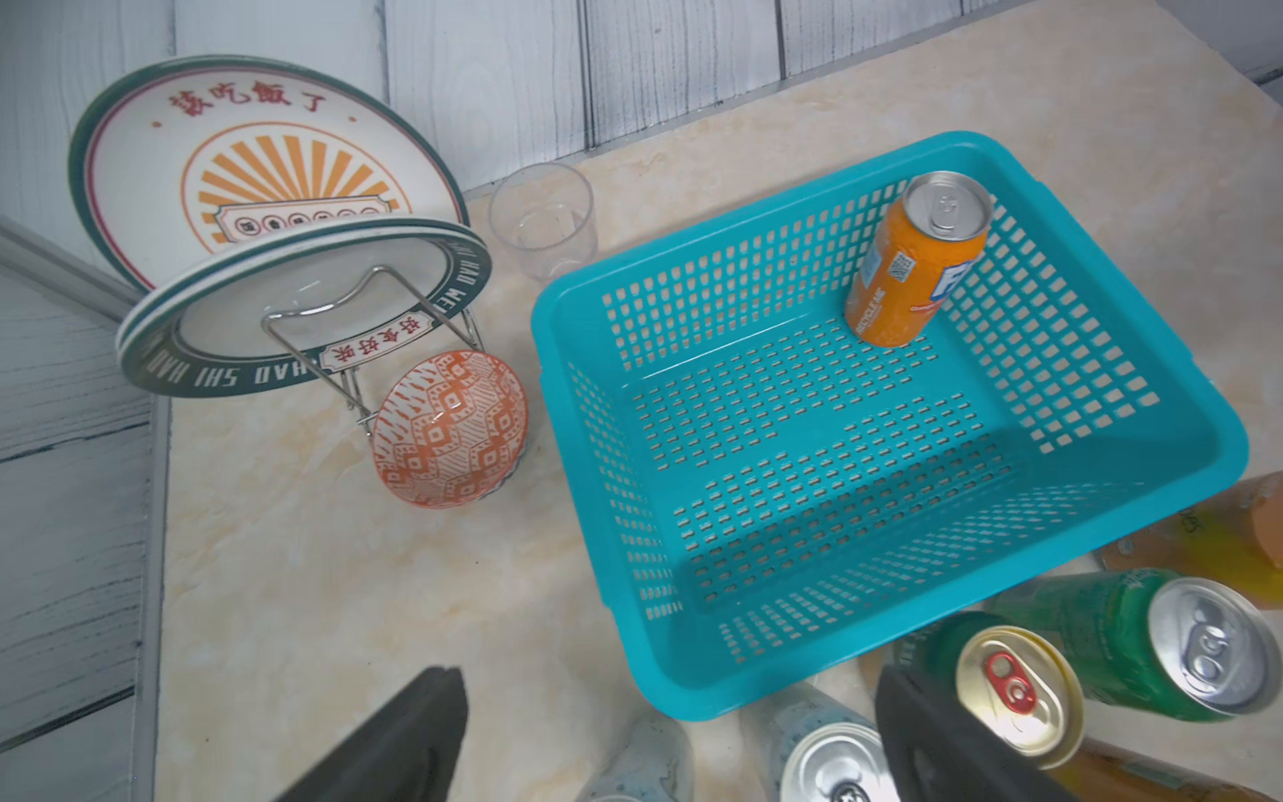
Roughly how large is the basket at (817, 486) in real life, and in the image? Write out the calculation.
Physical span ≈ 35.2 cm
Edges: (581, 523), (1127, 281)
Span in pixels = √((1127 - 581)² + (523 - 281)²) = 597 px
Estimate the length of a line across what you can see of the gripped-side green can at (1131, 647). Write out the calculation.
Physical span ≈ 6.5 cm
Edges: (1119, 704), (1149, 569)
Span in pixels = √((1149 - 1119)² + (704 - 569)²) = 138 px
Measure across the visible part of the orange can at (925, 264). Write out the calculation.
Physical span ≈ 6.2 cm
Edges: (875, 231), (957, 285)
Span in pixels = √((957 - 875)² + (285 - 231)²) = 98 px
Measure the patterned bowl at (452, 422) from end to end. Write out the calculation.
Physical span ≈ 10.8 cm
Edges: (400, 379), (502, 481)
Span in pixels = √((502 - 400)² + (481 - 379)²) = 144 px
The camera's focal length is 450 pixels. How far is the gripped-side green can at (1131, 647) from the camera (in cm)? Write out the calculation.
Depth = focal length × physical span / span in pixels = 450 × 6.5 / 138 = 21.2 cm
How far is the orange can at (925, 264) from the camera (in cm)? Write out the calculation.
Depth = focal length × physical span / span in pixels = 450 × 6.2 / 98 = 28.5 cm
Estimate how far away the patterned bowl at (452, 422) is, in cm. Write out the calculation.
Depth = focal length × physical span / span in pixels = 450 × 10.8 / 144 = 33.8 cm
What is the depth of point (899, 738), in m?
0.082
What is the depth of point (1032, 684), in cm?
20.3
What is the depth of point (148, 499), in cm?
40.3
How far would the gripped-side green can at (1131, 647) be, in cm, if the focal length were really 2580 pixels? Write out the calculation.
Depth = focal length × physical span / span in pixels = 2580 × 6.5 / 138 = 121.5 cm
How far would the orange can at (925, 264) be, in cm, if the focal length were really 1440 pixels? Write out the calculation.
Depth = focal length × physical span / span in pixels = 1440 × 6.2 / 98 = 91.1 cm
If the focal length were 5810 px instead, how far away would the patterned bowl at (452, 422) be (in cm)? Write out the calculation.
Depth = focal length × physical span / span in pixels = 5810 × 10.8 / 144 = 435.8 cm
